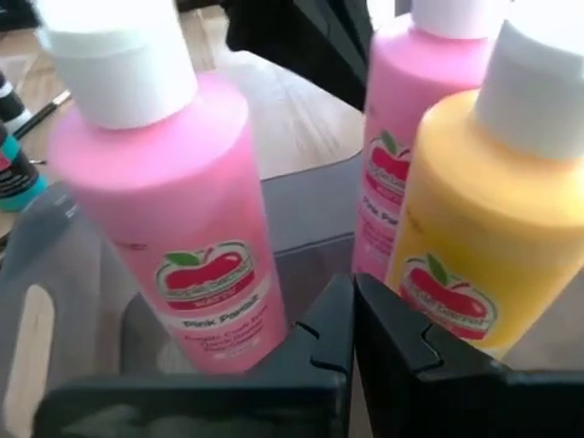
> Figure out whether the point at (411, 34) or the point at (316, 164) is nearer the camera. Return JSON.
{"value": "point at (411, 34)"}
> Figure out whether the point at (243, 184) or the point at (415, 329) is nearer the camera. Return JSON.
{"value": "point at (415, 329)"}
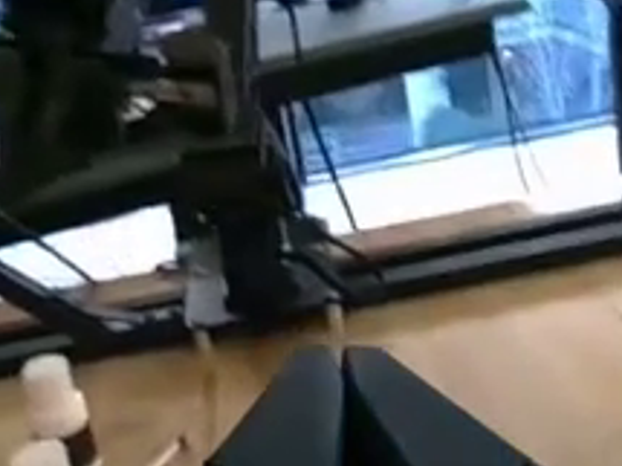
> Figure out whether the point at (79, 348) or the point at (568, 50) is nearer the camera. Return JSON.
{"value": "point at (79, 348)"}
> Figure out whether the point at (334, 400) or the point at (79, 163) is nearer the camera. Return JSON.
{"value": "point at (334, 400)"}
